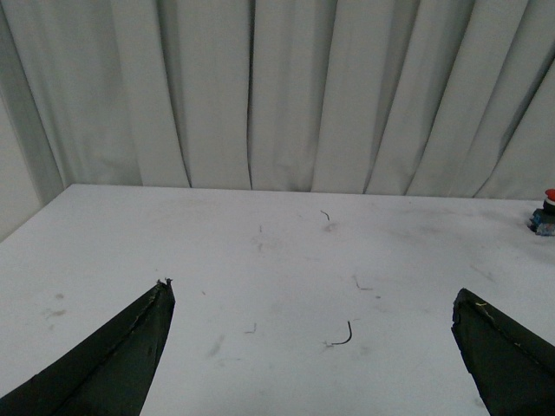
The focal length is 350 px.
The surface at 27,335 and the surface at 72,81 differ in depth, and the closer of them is the surface at 27,335.
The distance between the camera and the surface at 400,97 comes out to 0.560 meters.
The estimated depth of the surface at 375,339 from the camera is 0.397 meters.
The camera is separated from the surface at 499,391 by 0.082 meters.
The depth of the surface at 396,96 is 0.559 meters.
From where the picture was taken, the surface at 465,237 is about 0.586 meters away.
